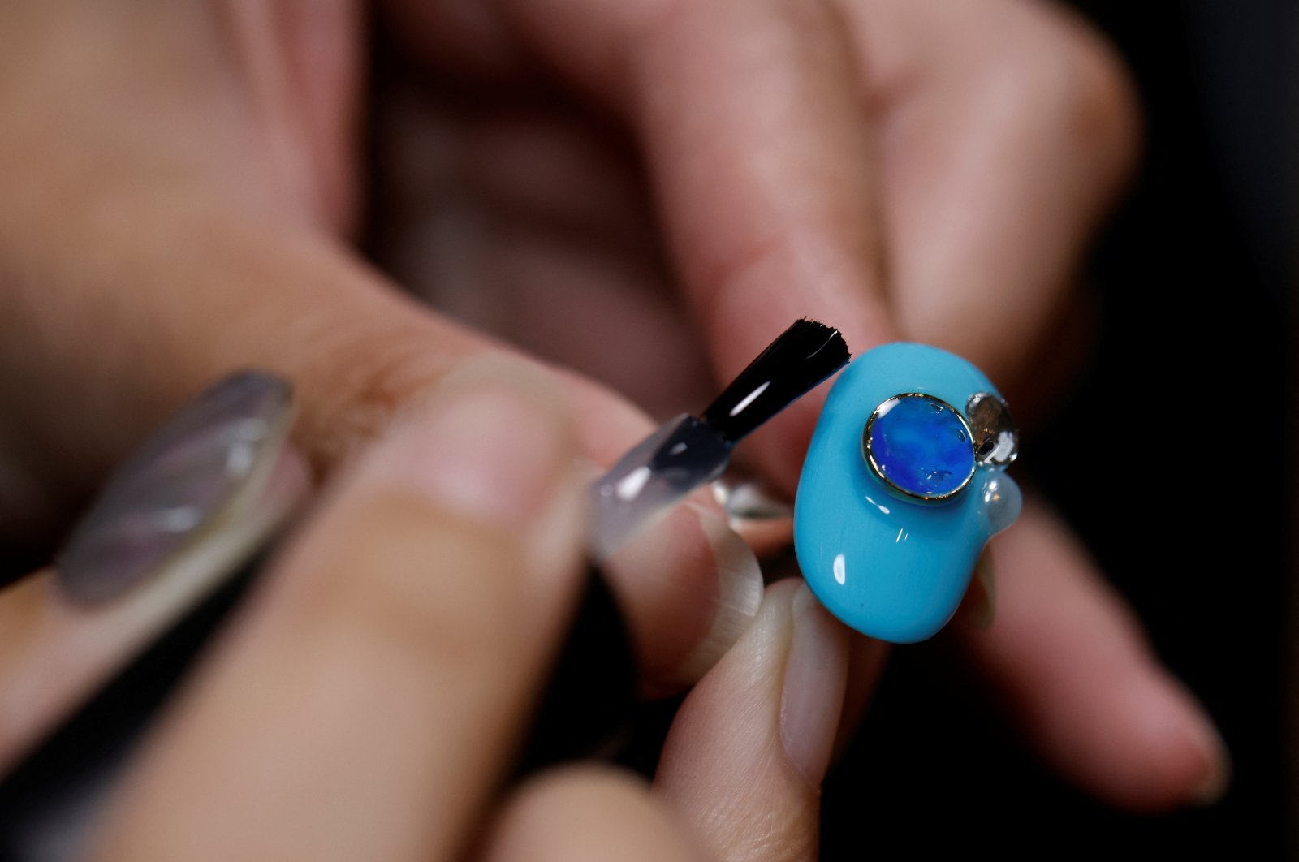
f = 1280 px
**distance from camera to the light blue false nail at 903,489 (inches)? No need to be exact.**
I'd say 3 in.

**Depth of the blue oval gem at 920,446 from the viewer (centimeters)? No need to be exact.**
Maybe 7 cm.

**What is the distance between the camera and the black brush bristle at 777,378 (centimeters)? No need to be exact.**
The black brush bristle at 777,378 sits about 7 cm away.

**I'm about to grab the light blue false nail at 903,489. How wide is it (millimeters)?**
Probably around 13 mm.

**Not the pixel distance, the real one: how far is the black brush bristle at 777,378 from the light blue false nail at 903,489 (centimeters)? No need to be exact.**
Around 1 cm.

